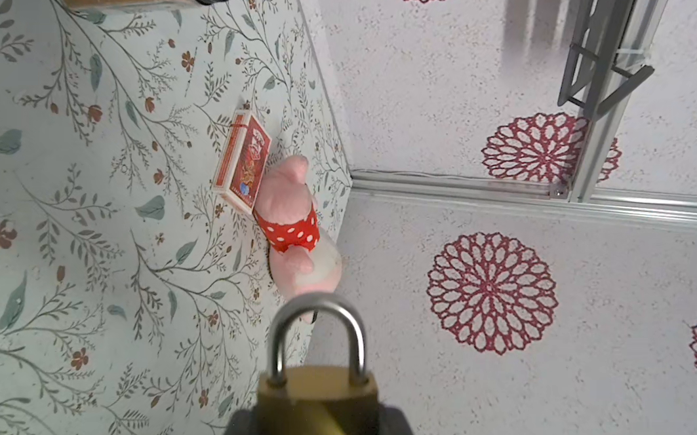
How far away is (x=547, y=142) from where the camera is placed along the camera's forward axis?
74.6 cm

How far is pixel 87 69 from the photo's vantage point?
0.914 feet

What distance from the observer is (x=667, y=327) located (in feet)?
2.318

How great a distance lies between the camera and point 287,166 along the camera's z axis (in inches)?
19.94

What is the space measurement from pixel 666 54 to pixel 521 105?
0.185 m

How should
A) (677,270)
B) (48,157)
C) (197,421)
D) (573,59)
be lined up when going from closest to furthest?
(48,157) < (197,421) < (573,59) < (677,270)

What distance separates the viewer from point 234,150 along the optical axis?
0.438 m

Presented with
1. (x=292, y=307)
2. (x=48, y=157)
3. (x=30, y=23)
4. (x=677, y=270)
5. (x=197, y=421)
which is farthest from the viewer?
(x=677, y=270)

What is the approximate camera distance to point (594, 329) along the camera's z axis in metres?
0.726

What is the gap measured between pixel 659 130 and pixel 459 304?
38.8cm

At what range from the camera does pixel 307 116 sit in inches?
25.02

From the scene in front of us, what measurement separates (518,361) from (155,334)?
1.844 ft

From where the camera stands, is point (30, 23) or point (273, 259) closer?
point (30, 23)

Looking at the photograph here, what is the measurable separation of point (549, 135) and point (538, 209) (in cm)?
15.0

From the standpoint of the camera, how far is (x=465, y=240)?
33.10 inches

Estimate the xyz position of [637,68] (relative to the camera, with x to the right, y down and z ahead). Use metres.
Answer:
(0.351, -0.174, 0.556)

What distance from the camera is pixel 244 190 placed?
0.456 meters

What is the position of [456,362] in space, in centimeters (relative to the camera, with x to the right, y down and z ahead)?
(16.8, 21.5, 74.1)

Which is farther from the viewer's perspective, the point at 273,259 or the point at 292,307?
the point at 273,259

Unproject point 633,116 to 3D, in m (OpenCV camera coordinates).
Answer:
(0.410, -0.140, 0.662)

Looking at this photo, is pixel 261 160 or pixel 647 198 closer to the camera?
pixel 261 160

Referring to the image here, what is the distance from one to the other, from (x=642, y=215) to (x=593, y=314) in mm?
191

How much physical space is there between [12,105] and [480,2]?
0.540m
